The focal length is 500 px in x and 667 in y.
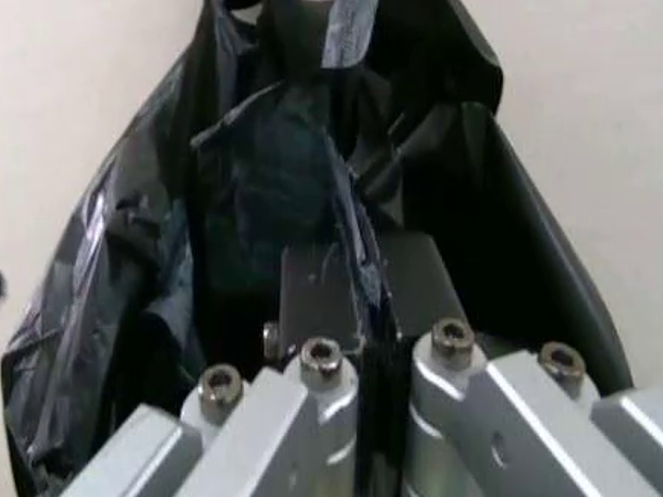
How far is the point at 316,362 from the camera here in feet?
0.29

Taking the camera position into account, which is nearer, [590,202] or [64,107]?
[590,202]

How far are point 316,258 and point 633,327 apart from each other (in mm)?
208

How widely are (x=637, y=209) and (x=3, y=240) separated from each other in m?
0.41

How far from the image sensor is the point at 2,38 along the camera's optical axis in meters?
0.33

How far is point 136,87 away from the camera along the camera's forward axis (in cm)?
30.7

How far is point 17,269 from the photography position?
0.35m

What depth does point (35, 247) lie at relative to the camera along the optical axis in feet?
1.14

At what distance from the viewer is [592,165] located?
0.25m

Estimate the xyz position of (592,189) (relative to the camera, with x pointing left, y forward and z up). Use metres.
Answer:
(-0.130, 0.256, 0.022)

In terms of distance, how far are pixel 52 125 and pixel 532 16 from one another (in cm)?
30.5

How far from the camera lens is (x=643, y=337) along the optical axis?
25.8cm

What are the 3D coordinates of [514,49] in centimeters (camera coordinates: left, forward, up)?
(-9.3, 25.5, 7.6)

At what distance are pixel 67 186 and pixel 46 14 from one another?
3.51 inches

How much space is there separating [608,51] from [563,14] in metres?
0.03

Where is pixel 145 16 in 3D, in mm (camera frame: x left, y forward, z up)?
(117, 299, 110)

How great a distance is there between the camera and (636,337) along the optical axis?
0.851 feet

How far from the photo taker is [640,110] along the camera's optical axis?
0.805 ft
